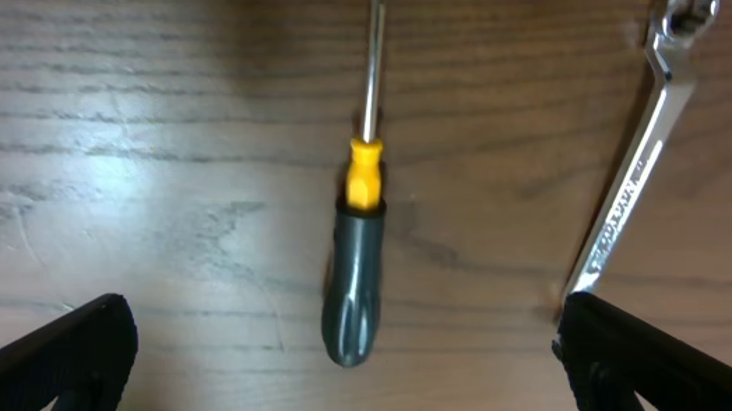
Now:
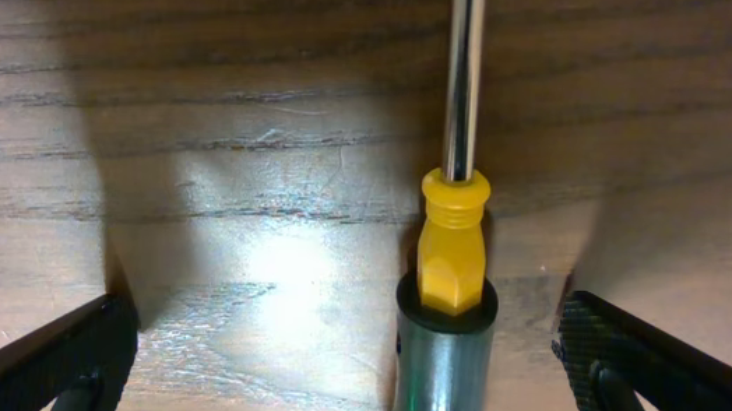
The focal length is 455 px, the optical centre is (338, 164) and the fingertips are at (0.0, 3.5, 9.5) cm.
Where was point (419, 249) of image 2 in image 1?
[347, 177]
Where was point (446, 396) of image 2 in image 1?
[359, 256]
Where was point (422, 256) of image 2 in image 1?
[349, 179]
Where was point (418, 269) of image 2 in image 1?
[346, 187]
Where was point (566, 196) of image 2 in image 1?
[422, 156]
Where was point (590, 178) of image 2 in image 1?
[434, 147]
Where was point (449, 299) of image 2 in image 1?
[362, 202]
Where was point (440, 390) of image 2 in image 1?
[356, 253]
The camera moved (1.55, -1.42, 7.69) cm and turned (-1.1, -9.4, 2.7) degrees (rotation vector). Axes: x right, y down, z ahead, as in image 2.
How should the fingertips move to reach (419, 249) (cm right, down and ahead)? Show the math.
Same point in image 1: (347, 177)
Lens distortion: small
With the camera's turn undone = (347, 177) rotated by (1.1, 9.4, -2.7) degrees = (423, 166)
Disparity in y = 166 - 249 = -83 px
Pixels from centre = 166 - 164 = 2 px
Depth = (focal length × move down - pixels from centre × move ahead) / disparity = (455 × (-1.42) - 2 × 7.69) / (-83) = (-646.1 - 15.38) / (-83) = -661.48 / (-83) = 8.0 cm
Right of the camera = (x - centre x) × depth / focal length = (419 - 338) × 8.0 / 455 = 1.4 cm
Down from the camera = (y - centre y) × depth / focal length = (249 - 164) × 8.0 / 455 = 1.5 cm
Offset = (right, down, depth) - fingertips = (1.4, 1.5, 8.0) - (0.0, 3.5, 9.5) = (1.4, -2.0, -1.5) cm
Between the fingers? no
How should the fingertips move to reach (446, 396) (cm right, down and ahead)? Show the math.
Same point in image 1: (359, 256)
Lens distortion: small
With the camera's turn undone = (359, 256) rotated by (1.1, 9.4, -2.7) degrees = (439, 246)
Disparity in y = 246 - 396 = -150 px
Pixels from centre = 246 - 164 = 82 px
Depth = (focal length × move down - pixels from centre × move ahead) / disparity = (455 × (-1.42) - 82 × 7.69) / (-150) = (-646.1 - 630.58) / (-150) = -1276.68 / (-150) = 8.5 cm
Right of the camera = (x - centre x) × depth / focal length = (446 - 338) × 8.5 / 455 = 2.0 cm
Down from the camera = (y - centre y) × depth / focal length = (396 - 164) × 8.5 / 455 = 4.3 cm
Offset = (right, down, depth) - fingertips = (2.0, 4.3, 8.5) - (0.0, 3.5, 9.5) = (2.0, 0.8, -1.0) cm
Between the fingers? maybe
